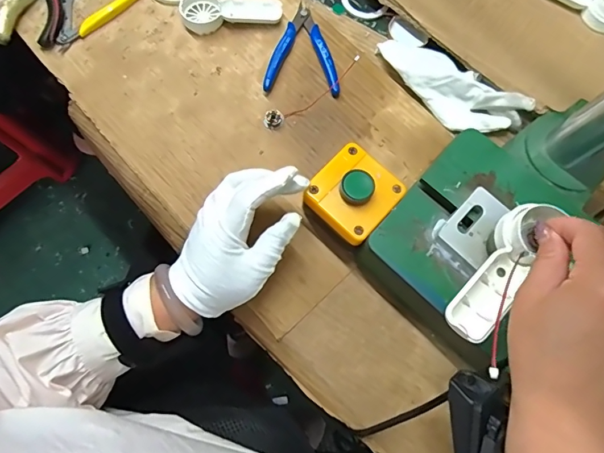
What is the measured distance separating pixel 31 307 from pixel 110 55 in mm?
268

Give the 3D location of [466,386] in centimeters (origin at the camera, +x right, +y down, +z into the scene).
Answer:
(10.5, 10.2, 29.2)

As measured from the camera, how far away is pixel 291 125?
0.442 metres

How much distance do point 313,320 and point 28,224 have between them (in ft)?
3.238

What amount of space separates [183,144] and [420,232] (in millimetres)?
246

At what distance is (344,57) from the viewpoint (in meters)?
0.462

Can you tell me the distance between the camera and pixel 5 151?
1.227 m

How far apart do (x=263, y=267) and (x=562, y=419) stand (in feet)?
0.691

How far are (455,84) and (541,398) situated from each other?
0.315 m

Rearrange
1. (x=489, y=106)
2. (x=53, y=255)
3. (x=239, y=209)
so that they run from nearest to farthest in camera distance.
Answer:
(x=239, y=209), (x=489, y=106), (x=53, y=255)

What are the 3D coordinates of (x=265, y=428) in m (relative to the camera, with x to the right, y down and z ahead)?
(-0.037, 0.200, 0.453)

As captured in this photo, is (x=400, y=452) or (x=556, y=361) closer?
(x=556, y=361)

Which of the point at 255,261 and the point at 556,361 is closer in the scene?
the point at 556,361

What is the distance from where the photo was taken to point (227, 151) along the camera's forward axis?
1.409 ft

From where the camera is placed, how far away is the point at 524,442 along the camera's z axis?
24.1 centimetres

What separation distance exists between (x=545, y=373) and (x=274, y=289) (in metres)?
0.225

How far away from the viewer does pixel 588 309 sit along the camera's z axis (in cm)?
22.7

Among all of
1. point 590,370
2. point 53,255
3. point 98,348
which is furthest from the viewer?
point 53,255

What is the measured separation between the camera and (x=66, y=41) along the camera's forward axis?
45.0 cm

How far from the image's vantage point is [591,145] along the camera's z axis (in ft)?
1.157

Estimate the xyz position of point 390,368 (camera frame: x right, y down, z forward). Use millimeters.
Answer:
(77, 122, 394)

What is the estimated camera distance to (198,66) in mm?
455

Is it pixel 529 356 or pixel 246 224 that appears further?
pixel 246 224
